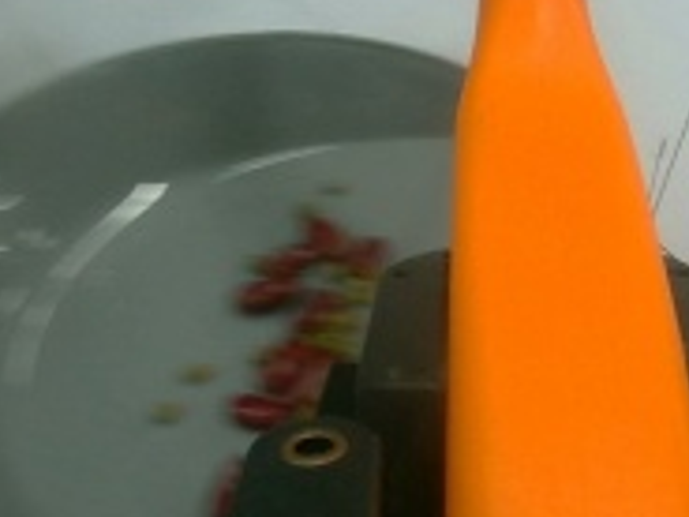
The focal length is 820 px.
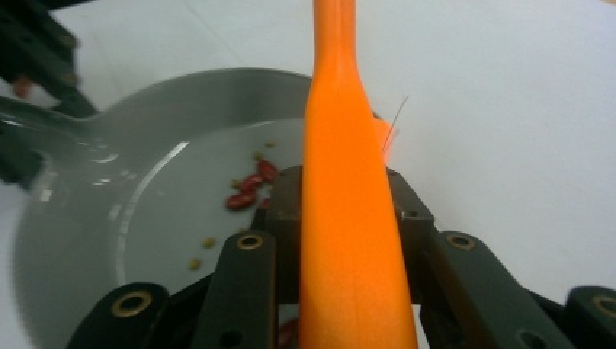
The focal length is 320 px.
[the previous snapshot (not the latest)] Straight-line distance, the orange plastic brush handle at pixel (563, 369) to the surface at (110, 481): 5.7 in.
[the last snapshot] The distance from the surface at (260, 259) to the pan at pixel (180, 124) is 6.1 in.
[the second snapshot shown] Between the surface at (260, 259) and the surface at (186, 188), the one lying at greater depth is the surface at (186, 188).
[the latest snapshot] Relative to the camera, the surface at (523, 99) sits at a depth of 8.3 in.
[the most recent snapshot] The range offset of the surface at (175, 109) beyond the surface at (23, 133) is 1.5 in.
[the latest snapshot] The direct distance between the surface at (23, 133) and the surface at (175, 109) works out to 2.8 in.
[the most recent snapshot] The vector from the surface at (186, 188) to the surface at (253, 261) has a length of 5.2 in.
